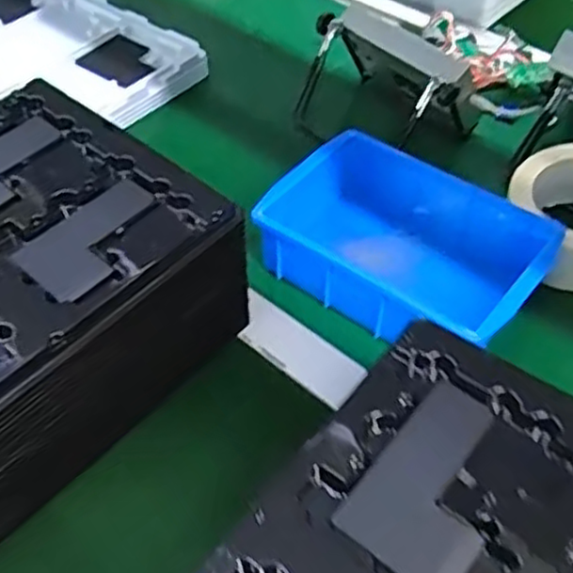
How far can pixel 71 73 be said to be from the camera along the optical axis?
727mm

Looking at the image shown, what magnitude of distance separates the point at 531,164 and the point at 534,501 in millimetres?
339

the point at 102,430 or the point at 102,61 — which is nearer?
the point at 102,430

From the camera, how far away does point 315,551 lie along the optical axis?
300 millimetres

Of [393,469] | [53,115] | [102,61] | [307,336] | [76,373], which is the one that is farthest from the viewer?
[102,61]

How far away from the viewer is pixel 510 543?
0.30 metres

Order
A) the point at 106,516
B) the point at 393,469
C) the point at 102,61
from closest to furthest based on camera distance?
the point at 393,469
the point at 106,516
the point at 102,61

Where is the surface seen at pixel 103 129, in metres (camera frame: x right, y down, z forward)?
(-0.131, -0.112, 0.492)

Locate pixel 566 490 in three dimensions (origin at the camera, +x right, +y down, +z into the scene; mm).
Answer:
(127, 93, 317)

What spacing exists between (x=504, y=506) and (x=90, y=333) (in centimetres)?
23.5

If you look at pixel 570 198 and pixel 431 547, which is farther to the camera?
pixel 570 198

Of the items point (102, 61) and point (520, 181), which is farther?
point (102, 61)

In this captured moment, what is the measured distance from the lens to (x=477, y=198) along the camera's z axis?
22.25 inches

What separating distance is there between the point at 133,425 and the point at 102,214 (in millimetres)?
150

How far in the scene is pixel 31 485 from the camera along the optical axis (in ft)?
1.39

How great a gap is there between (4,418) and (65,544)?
0.382 ft

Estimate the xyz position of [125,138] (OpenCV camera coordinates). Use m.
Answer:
(-0.112, -0.102, 0.481)

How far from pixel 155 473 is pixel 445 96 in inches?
15.47

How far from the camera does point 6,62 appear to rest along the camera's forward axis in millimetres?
744

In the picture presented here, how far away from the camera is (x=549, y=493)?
0.32 m

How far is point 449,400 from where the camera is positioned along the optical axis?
350 mm

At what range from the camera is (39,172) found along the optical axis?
0.47 meters
